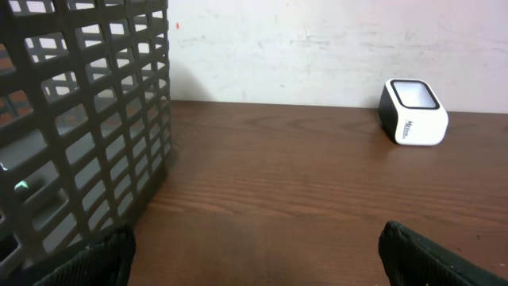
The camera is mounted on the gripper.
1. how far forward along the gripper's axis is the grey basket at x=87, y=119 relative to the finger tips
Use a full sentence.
The fingertips would draw even with the grey basket at x=87, y=119 after a forward move of 10.5cm.
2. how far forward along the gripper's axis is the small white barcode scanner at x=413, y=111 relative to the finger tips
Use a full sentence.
The fingertips would draw even with the small white barcode scanner at x=413, y=111 after a forward move of 34.9cm.
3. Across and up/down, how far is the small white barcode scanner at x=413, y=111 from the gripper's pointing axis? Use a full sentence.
Aligning the claw with the small white barcode scanner at x=413, y=111 in the tool frame takes 27.2cm to the right and 7.2cm down.
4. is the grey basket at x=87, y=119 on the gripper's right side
no
